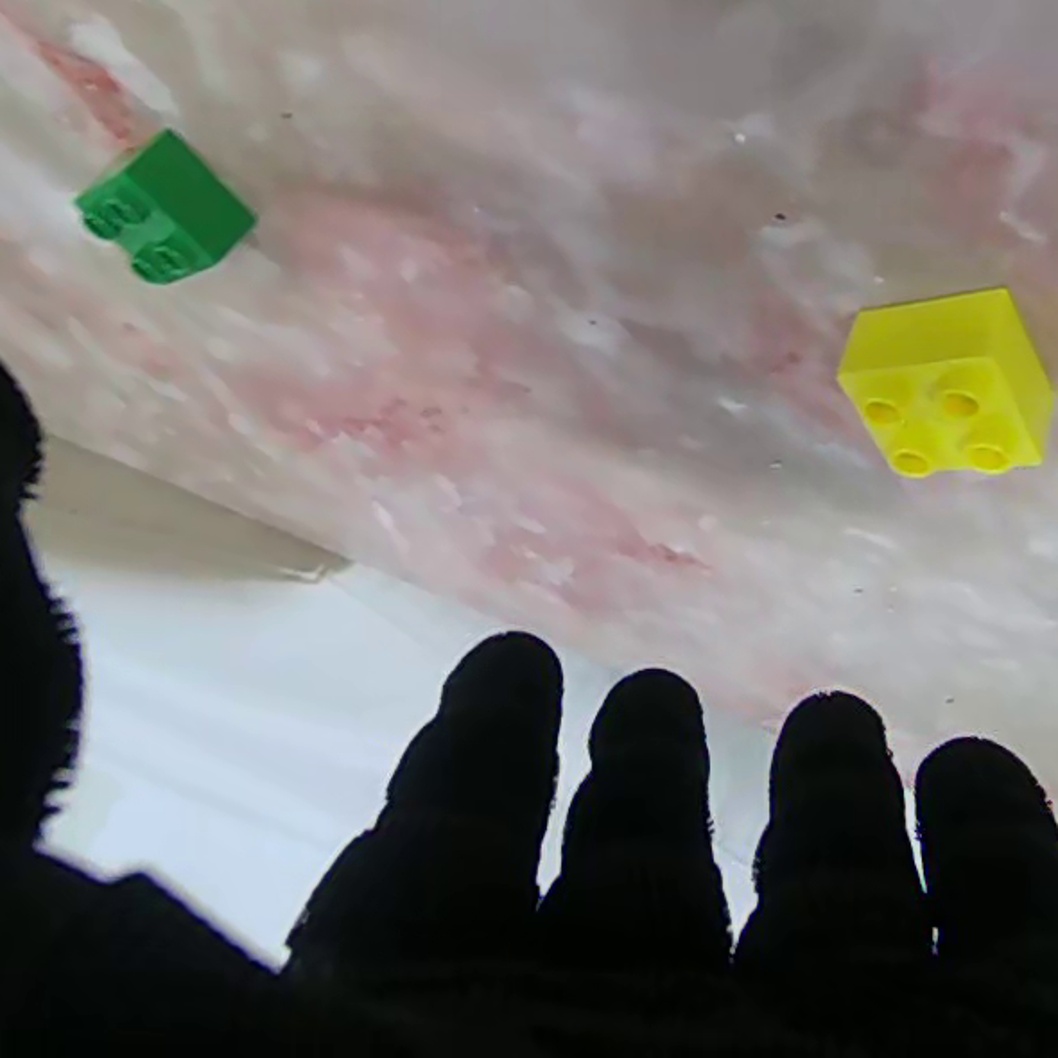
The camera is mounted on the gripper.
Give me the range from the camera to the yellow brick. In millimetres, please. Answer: 194 mm
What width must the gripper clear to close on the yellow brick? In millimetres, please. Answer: 38 mm
